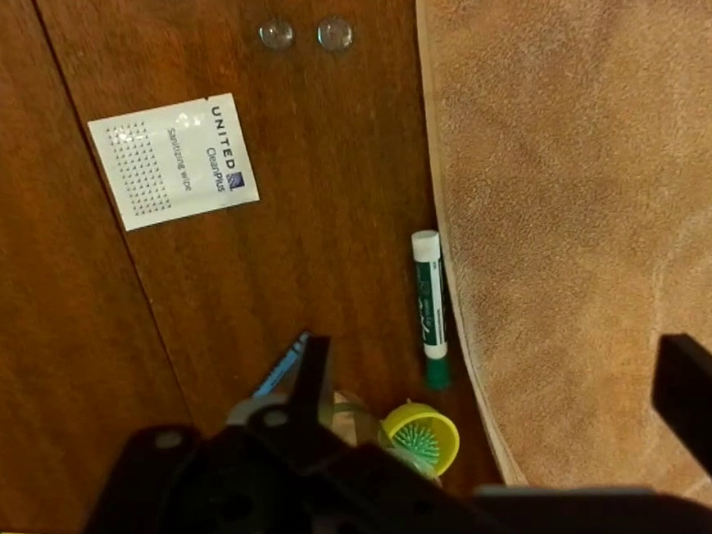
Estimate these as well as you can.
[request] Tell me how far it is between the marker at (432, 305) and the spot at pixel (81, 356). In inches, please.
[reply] About 8.9in, straight-line.
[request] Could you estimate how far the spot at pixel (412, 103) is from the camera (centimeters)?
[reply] Its depth is about 37.9cm.
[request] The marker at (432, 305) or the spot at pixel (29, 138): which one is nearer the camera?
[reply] Should be the spot at pixel (29, 138).
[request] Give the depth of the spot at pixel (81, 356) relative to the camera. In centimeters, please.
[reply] Looks like 38.3cm.
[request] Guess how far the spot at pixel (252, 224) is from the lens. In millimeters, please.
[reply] It's about 380mm away.
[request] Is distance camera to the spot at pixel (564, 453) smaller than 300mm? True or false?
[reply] False
